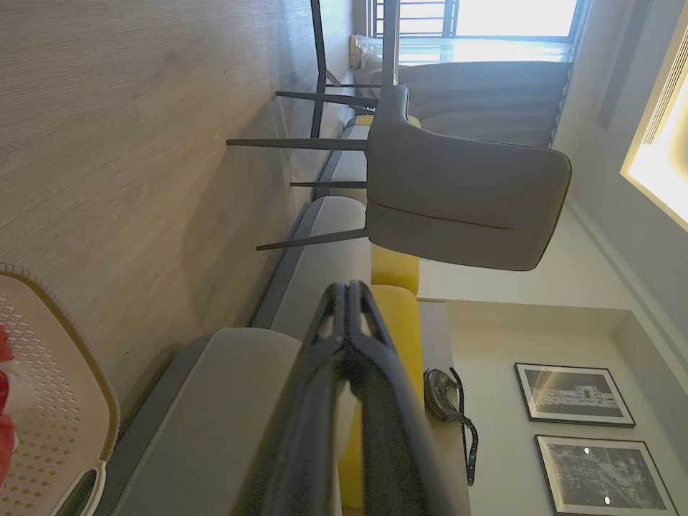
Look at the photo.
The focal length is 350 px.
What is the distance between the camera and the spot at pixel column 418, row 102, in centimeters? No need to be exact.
325 cm from the camera.
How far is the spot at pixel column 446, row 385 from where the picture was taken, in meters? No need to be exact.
The spot at pixel column 446, row 385 sits about 2.10 m away.
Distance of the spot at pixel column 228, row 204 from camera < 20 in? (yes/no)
No.
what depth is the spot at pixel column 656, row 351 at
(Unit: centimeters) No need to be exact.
Somewhere near 229 cm.
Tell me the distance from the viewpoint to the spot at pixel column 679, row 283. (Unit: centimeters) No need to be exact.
It's 232 cm away.
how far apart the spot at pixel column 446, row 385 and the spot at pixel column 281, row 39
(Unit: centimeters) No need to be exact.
Approximately 200 cm.
